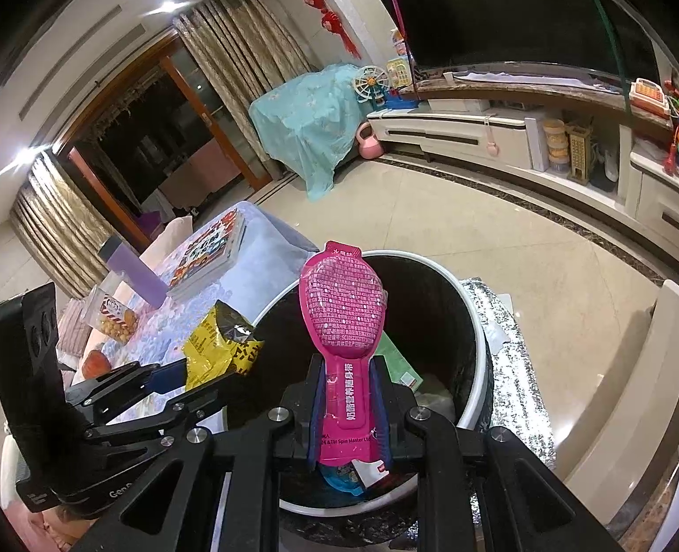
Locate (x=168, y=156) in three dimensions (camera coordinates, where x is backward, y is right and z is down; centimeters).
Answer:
(-286.4, -229.3, -163.5)

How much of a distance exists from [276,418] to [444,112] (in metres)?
1.339

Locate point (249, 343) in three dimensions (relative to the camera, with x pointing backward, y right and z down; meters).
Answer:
(-0.151, -0.054, 0.039)

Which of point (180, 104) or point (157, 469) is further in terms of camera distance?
point (180, 104)

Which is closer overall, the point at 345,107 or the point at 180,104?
the point at 345,107

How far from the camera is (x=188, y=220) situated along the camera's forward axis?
2.191 metres

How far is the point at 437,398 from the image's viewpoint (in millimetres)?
197

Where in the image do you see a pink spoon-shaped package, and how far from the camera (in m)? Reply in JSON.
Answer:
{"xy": [344, 307], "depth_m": 0.118}

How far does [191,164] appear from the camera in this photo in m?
3.161

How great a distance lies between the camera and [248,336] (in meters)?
0.155

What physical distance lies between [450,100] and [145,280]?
1284 millimetres

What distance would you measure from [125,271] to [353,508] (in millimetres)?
579

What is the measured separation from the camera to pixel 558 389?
424 mm

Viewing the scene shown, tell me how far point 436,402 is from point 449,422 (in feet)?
0.478

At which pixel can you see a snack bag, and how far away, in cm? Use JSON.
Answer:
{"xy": [115, 316], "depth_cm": 47.0}

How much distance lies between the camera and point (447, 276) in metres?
0.170

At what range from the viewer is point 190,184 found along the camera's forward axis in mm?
3311

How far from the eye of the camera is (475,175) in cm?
109.8

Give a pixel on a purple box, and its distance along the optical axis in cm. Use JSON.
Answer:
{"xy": [133, 271], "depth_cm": 44.5}

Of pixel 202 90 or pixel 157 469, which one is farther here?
pixel 202 90
